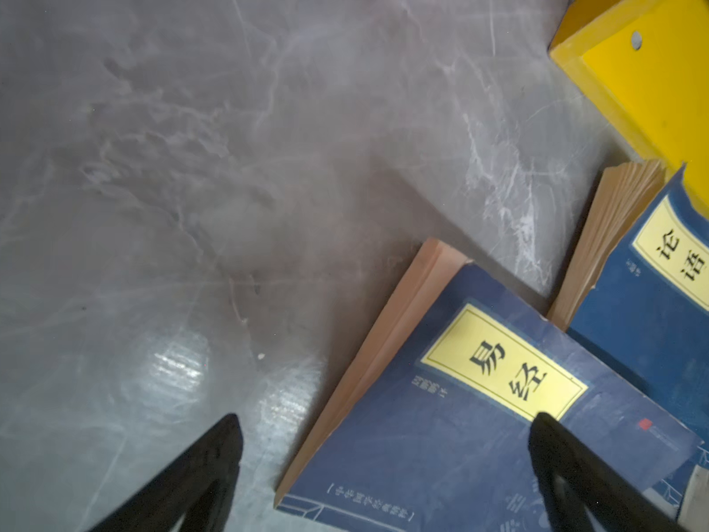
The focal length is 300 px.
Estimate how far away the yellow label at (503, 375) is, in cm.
13.9
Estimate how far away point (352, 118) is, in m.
0.138
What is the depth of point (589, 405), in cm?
15.5
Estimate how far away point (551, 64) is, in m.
0.173
